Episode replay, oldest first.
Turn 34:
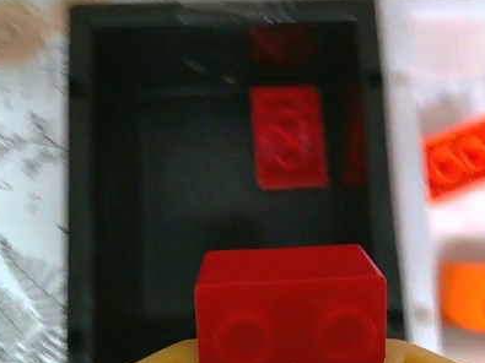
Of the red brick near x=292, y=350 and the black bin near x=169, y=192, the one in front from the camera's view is the red brick.
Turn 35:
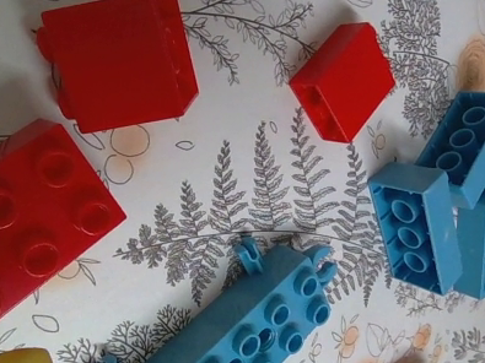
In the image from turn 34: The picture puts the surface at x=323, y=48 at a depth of 20.4 cm.
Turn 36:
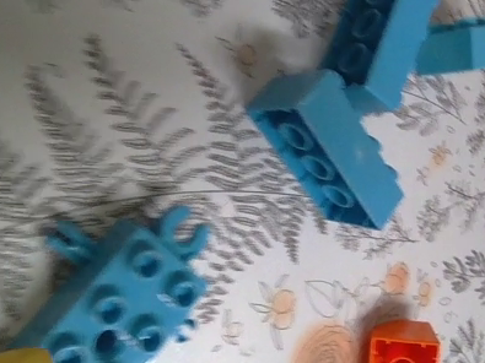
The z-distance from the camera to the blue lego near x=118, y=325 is 13.8 cm.
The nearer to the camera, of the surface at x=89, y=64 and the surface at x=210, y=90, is the surface at x=89, y=64.
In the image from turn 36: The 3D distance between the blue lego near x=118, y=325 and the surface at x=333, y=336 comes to 11.4 cm.
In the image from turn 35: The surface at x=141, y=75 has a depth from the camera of 12.5 cm.
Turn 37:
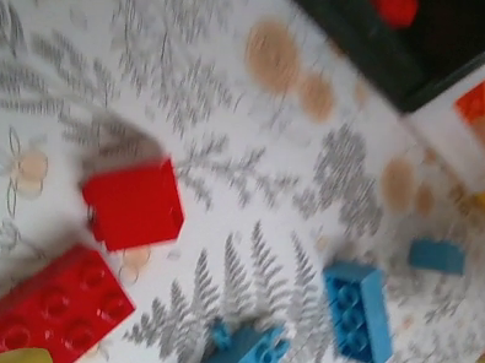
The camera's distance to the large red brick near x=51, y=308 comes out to 17.6 cm.
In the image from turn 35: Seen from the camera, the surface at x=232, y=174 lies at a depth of 17.9 cm.
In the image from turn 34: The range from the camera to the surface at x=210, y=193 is 24.9 cm.
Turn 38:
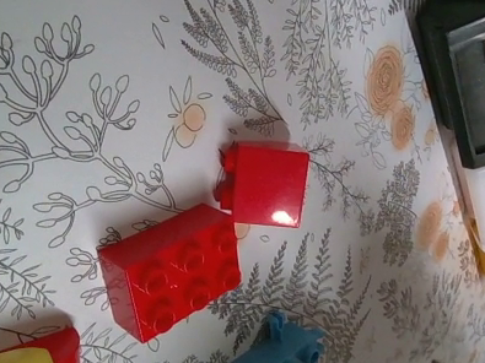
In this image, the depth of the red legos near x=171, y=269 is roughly 17.0 cm.
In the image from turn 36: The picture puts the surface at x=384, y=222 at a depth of 18.1 cm.
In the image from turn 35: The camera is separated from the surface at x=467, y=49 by 26.0 cm.
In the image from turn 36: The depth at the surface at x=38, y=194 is 14.4 cm.
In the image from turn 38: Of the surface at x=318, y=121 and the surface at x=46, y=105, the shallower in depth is the surface at x=46, y=105.
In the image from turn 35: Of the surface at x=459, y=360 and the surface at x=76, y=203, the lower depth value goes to the surface at x=76, y=203.
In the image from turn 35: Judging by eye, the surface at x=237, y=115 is 17.6 cm from the camera.
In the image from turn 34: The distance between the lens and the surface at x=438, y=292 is 23.5 cm.
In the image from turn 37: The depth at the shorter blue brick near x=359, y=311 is 28.8 cm.
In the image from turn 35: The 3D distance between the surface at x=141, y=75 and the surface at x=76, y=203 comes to 3.7 cm.
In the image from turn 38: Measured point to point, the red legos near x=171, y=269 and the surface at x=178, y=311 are 1.8 cm apart.
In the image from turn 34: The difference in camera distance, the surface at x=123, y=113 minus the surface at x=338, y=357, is 14.6 cm.
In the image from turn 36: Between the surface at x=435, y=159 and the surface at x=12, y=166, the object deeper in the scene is the surface at x=435, y=159.
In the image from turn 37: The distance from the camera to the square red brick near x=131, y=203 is 19.2 cm.
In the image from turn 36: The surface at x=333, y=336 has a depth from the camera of 21.6 cm.
